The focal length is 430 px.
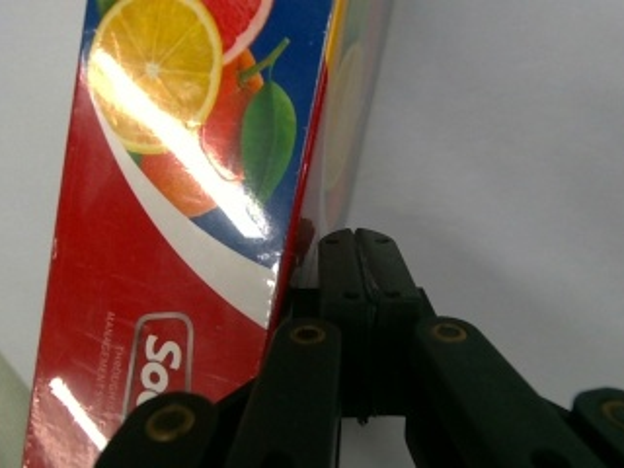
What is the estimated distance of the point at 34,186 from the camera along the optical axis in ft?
0.690

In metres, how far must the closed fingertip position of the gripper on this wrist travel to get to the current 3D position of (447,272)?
0.058

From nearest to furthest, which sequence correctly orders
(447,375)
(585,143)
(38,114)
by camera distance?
(447,375)
(585,143)
(38,114)

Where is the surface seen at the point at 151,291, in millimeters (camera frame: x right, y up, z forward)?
(-34, -12, 90)

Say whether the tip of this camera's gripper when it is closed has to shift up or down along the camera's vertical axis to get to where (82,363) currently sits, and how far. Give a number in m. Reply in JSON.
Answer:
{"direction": "down", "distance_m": 0.023}

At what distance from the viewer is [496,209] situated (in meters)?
0.148

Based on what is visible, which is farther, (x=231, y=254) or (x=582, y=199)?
(x=582, y=199)

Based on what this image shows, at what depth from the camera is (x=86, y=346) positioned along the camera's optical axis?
9.5cm

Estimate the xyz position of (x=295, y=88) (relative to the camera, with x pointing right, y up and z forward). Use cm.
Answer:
(-0.3, 2.8, 8.0)

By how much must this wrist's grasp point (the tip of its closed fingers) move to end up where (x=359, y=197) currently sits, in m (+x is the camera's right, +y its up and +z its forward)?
(0.008, 0.020, 0.046)

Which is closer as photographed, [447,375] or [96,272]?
[447,375]

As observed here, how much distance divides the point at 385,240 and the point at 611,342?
10.0cm

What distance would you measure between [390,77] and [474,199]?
0.175 ft

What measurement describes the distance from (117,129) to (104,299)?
3.7cm

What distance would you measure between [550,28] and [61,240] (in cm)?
16.0

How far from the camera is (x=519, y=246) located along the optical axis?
5.82 inches

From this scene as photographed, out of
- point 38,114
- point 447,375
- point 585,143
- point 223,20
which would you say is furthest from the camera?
point 38,114

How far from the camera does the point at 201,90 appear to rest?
0.084 m

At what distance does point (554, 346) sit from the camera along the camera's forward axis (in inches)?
5.83

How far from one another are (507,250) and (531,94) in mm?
54

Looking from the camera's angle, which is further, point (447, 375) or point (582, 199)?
point (582, 199)

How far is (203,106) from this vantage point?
0.085 m

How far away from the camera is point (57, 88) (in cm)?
20.4

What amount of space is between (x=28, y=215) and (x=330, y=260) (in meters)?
0.189

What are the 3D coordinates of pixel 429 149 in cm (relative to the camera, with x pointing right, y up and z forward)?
(4.2, 3.0, 15.1)

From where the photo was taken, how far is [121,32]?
88 millimetres

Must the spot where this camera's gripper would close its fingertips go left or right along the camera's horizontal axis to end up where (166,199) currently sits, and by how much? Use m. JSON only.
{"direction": "left", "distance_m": 0.040}
